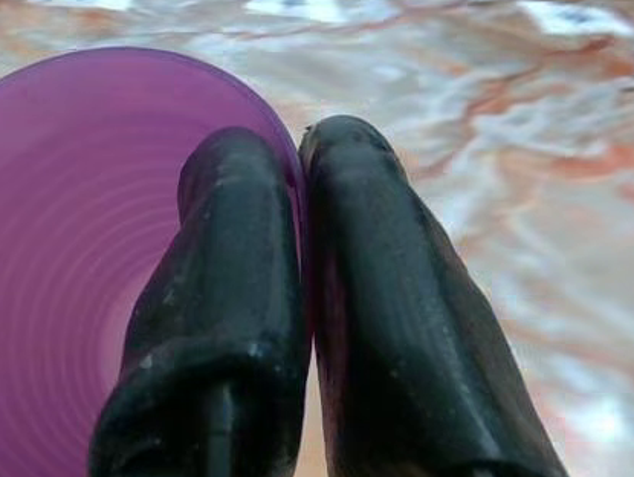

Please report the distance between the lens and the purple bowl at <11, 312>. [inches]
4.6 inches
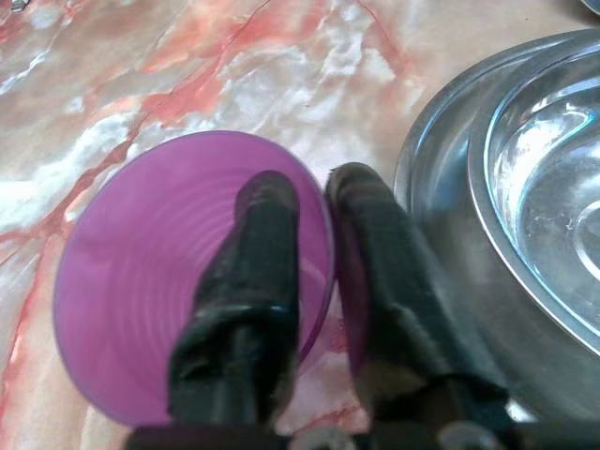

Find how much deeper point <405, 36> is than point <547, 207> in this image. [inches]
4.2 inches
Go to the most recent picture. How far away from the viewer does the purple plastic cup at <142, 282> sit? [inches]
5.3 inches
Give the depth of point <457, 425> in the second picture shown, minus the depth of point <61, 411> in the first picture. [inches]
-2.4 inches
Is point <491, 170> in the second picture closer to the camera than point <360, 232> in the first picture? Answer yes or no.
no
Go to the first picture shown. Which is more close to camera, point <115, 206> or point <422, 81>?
point <115, 206>
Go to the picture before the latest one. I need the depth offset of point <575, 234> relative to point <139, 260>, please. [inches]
7.6 inches
